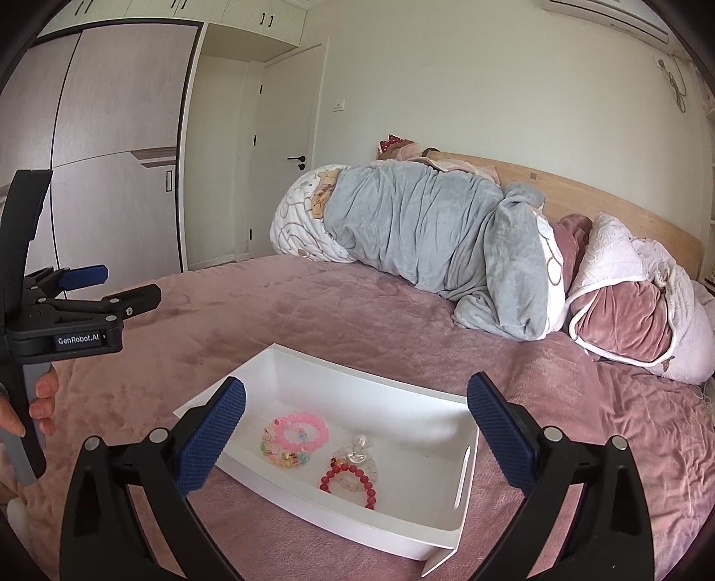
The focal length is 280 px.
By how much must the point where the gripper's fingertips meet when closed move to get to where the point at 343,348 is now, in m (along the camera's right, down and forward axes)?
(-0.029, 0.068, 0.425)

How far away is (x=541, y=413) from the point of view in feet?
1.103

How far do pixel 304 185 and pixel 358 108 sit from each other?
94.2cm

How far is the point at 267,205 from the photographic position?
2269mm

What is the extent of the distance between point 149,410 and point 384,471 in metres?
0.353

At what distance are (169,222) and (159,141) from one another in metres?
0.558

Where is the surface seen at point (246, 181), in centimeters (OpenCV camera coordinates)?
(-107.1, -112.3, 234.6)

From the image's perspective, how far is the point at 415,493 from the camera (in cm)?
25.5

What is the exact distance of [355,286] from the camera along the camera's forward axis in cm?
84.7

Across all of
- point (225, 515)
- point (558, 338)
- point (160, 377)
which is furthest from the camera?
point (558, 338)

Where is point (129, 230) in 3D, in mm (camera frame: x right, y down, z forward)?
(-1409, -409, 1225)

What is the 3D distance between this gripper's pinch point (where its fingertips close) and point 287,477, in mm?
132

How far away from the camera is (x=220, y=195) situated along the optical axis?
221.5cm

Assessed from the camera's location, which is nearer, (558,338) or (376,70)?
(558,338)

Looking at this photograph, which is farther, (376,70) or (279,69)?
(279,69)

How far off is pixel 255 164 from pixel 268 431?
254.6cm

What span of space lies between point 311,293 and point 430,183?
20.87 inches

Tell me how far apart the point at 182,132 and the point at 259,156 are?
98.1 centimetres

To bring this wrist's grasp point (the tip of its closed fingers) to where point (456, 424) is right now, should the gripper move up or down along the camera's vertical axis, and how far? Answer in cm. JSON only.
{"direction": "down", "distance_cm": 11.2}

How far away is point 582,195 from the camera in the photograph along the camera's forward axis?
0.852 metres

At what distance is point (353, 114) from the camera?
151.6 cm

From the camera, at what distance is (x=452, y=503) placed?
232 mm

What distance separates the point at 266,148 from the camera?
2.120 metres

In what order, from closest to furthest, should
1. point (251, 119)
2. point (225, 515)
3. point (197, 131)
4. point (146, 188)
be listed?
point (225, 515), point (146, 188), point (197, 131), point (251, 119)

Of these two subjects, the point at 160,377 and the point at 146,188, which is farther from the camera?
the point at 146,188

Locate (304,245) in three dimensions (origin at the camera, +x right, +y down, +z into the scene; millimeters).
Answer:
(-197, -192, 992)

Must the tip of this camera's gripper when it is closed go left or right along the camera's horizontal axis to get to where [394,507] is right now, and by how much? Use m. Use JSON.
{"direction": "right", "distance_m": 0.040}
